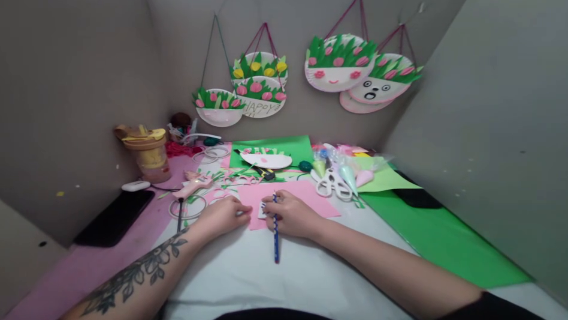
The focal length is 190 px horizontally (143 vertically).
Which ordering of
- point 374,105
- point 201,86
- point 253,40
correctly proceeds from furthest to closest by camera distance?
point 374,105 > point 201,86 > point 253,40

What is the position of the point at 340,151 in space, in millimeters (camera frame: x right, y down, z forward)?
(176, -39, 670)

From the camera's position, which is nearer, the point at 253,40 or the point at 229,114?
the point at 253,40

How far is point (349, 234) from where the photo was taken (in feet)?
1.194

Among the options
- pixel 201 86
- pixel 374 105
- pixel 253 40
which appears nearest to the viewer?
pixel 253 40

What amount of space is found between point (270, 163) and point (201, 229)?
0.334 metres

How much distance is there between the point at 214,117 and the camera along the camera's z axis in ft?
2.040

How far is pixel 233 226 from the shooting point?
1.166 feet

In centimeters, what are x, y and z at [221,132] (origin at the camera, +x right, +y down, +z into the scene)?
(-24.3, -14.3, 69.0)

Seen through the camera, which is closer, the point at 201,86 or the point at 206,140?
the point at 201,86

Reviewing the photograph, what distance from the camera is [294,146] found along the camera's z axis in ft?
2.361

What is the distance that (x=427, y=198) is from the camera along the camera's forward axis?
0.580 meters

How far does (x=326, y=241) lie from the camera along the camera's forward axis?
1.179ft

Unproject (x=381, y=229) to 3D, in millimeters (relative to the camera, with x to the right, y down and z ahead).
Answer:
(193, 188, 464)

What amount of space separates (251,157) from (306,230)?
319mm

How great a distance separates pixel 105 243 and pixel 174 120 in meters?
0.496

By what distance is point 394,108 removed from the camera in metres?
0.692

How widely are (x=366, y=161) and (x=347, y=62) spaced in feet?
1.286

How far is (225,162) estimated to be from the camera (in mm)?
596

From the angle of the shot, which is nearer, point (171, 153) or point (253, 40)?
point (253, 40)

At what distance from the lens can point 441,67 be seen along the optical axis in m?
0.568

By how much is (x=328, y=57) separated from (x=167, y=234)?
27.15 inches

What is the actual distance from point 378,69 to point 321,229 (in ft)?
1.928
